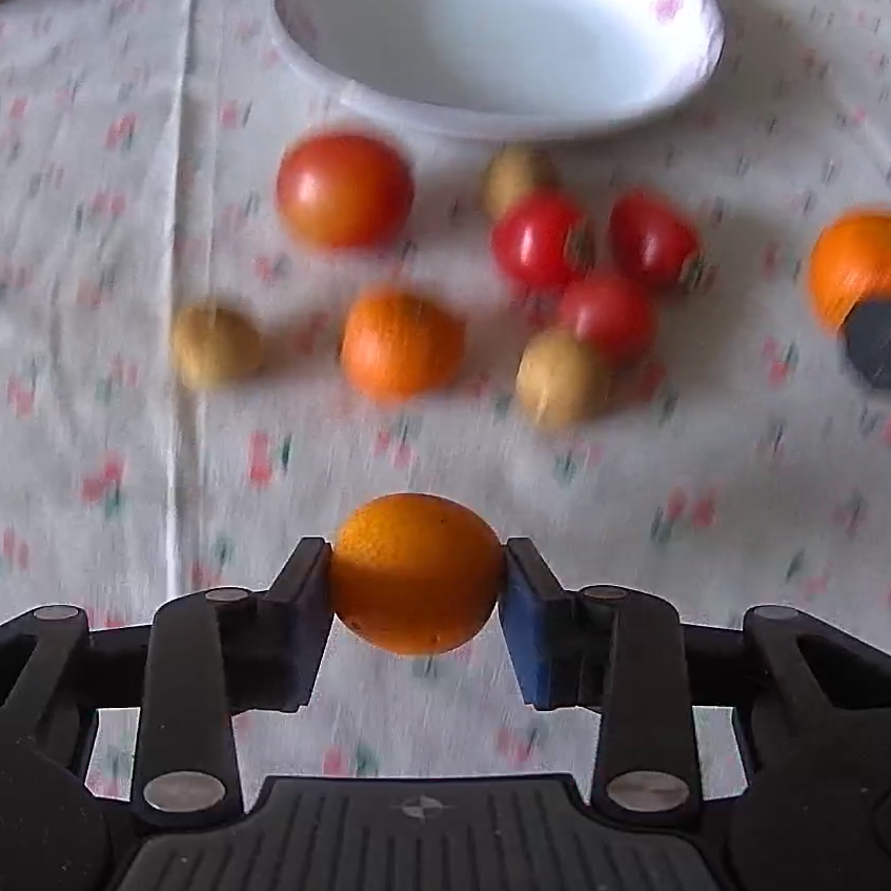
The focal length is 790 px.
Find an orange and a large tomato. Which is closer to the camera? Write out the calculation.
Orange: at (413, 562), depth ≈ 13.7 cm
Large tomato: at (344, 187), depth ≈ 22.7 cm
Compare the depths: 13.7 < 22.7
Closer to the camera: orange
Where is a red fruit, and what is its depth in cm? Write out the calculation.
Location: (542, 239)
Edges: (503, 270), (585, 213)
Size in pixels = sqrt((585 - 503)^2 + (270 - 213)^2) = 100 px
Real size ≈ 3.0 cm
Distance from the camera = focal length * real size / size in pixels = 790 * 3.0 / 100 = 23.7 cm
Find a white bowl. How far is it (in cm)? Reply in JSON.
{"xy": [495, 25], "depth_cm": 32.6}
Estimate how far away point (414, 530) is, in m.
0.140
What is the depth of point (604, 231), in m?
0.262
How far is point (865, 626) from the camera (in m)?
0.186
